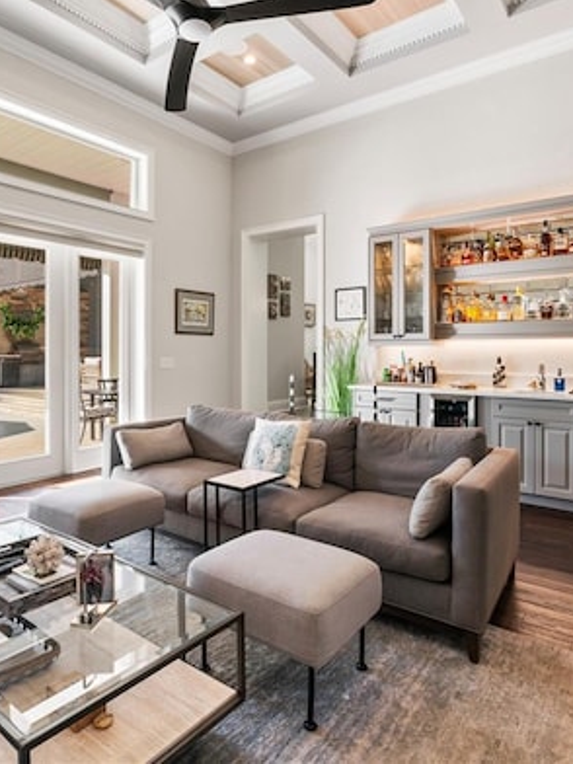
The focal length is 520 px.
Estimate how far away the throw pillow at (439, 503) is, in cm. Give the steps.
Endpoints: (456, 458), (418, 540)
Actual size ≈ 38.3 cm
Apparent size = √((456 − 418)² + (540 − 458)²) = 90 px
Distance from the camera = focal length × actual size / apparent size = 520 × 38.3 / 90 = 221.3 cm
